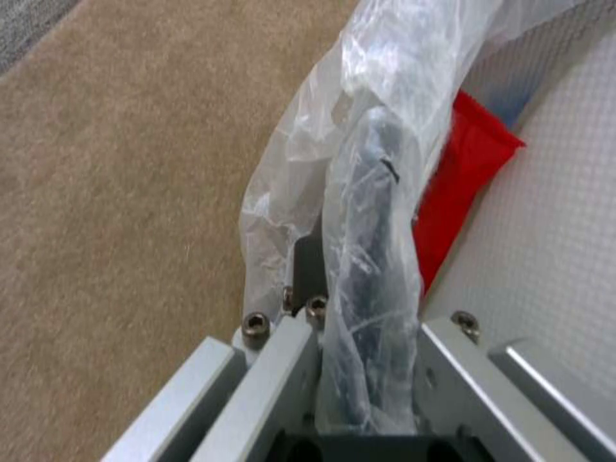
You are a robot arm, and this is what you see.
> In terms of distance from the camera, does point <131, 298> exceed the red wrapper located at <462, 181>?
Yep.
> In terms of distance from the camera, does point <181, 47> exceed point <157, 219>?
Yep.
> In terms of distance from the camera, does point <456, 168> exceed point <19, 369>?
Nope.
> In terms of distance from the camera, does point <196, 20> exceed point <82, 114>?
Yep.
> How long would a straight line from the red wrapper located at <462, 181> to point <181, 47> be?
About 16.0 inches.
